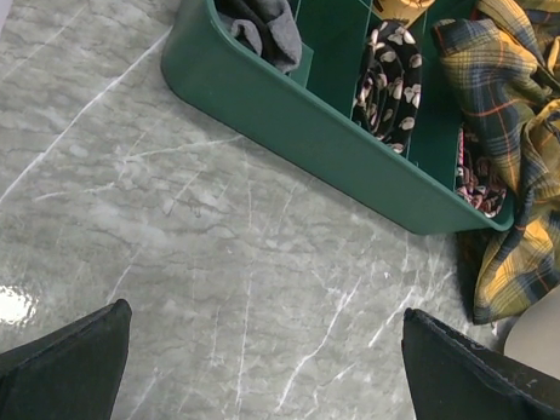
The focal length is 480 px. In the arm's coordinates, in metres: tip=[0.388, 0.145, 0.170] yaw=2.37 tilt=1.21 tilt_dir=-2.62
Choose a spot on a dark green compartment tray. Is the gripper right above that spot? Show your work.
Dark green compartment tray: pixel (297, 113)
Where the gripper would land: (114, 341)
Gap right in the picture ≈ 0.078 m
Gap up in the picture ≈ 0.142 m
Picture right, in the arm's axes = (cos(yaw), sin(yaw)) = (cos(2.37), sin(2.37)) = (-0.717, 0.697)
Picture up, in the arm's axes = (-sin(yaw), cos(yaw)) = (-0.697, -0.717)
Move = gap right × picture right + gap up × picture up = 0.078 × (-0.717, 0.697) + 0.142 × (-0.697, -0.717) = (-0.155, -0.047) m
New position = tip + move = (0.388, 0.145) + (-0.155, -0.047) = (0.233, 0.098) m
Length of the move = √((-0.155)² + (-0.047)²) = 0.162 m
Lined up (within 0.02 m)? 0.162 ≥ 0.02, so no
